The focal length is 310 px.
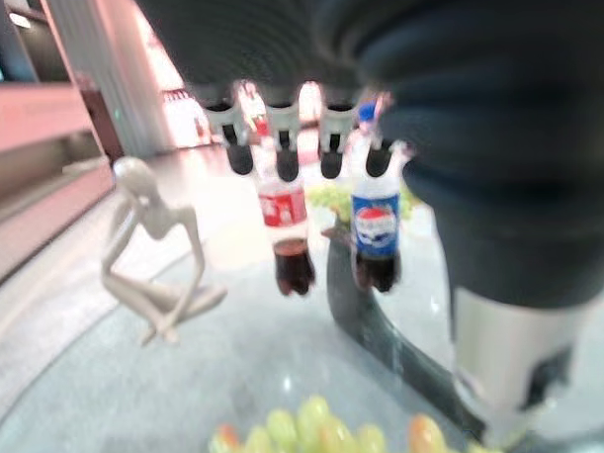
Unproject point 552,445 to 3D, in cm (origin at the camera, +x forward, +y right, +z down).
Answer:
(22.1, 19.0, 16.6)

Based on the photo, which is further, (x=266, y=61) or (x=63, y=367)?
(x=63, y=367)

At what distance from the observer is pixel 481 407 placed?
92 mm

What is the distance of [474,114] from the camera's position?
0.042m

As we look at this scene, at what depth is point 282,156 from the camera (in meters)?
0.174

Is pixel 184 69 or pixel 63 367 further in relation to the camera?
pixel 63 367

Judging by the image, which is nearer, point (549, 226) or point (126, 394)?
point (549, 226)

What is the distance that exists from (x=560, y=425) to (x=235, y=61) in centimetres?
34.6

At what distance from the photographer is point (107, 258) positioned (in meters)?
0.335

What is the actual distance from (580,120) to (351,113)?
11.1 cm

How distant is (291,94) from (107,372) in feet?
1.286

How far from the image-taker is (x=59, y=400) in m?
0.326

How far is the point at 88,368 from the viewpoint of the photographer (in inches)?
14.31

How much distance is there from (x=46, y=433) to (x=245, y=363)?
7.58 inches

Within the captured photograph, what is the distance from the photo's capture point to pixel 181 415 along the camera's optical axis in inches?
11.62

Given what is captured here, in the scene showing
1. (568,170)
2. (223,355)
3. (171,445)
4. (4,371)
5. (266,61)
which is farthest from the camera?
(4,371)

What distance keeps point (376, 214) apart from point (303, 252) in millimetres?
103

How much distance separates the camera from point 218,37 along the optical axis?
0.063 meters

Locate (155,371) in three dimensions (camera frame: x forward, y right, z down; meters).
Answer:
(0.351, -0.166, 0.165)

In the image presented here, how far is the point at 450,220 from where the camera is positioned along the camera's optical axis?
0.174ft

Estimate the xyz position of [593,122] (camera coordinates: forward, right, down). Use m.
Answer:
(0.038, 0.036, -0.013)

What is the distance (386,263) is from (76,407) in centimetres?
37.6

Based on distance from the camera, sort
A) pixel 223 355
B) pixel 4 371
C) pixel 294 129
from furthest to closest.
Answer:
pixel 4 371, pixel 223 355, pixel 294 129
